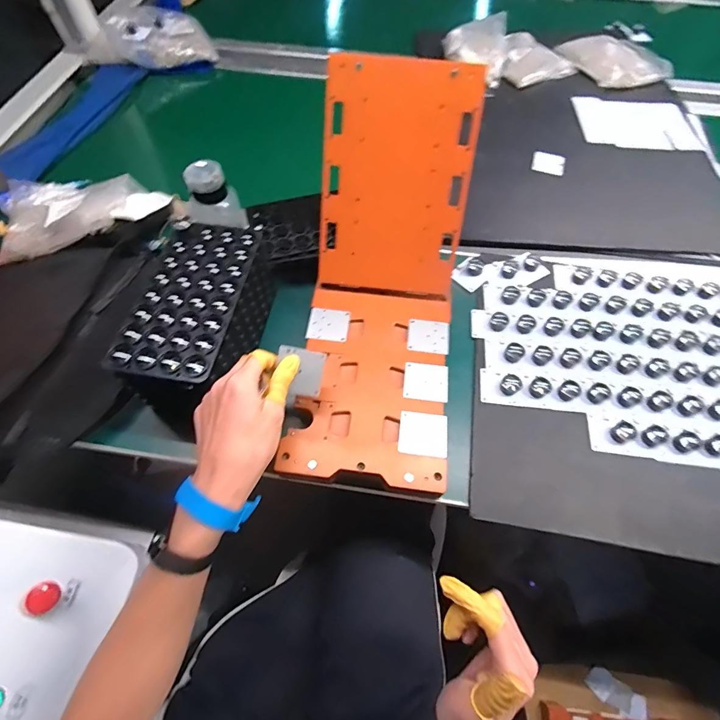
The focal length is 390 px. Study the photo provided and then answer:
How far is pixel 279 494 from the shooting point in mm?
1016

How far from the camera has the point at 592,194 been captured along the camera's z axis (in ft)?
2.001

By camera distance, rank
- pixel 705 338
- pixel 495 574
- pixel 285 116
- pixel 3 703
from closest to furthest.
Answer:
pixel 3 703 → pixel 705 338 → pixel 495 574 → pixel 285 116

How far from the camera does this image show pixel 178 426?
1.436ft

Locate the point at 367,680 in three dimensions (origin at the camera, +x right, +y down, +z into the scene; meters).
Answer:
(0.008, 0.356, 0.435)

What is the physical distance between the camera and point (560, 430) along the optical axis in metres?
0.437

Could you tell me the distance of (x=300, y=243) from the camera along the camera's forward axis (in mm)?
497

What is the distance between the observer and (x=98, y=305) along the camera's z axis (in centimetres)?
47.2

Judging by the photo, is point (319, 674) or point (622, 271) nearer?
point (319, 674)

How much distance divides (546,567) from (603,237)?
0.651 m

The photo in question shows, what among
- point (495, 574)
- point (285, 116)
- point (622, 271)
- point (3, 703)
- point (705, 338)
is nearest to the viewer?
point (3, 703)

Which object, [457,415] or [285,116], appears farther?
[285,116]

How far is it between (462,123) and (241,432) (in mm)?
378

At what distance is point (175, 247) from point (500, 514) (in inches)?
17.65

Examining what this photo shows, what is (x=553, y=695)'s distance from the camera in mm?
738

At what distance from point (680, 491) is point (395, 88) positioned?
0.512 meters

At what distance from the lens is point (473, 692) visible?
0.286 meters

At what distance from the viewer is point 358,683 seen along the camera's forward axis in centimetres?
43.4

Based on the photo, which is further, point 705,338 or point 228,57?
point 228,57

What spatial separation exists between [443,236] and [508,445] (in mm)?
248

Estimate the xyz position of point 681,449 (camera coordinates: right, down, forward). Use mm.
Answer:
(347, 96, 422)

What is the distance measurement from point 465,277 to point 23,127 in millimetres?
837

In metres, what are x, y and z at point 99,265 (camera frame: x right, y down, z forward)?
(-0.329, -0.119, 0.495)
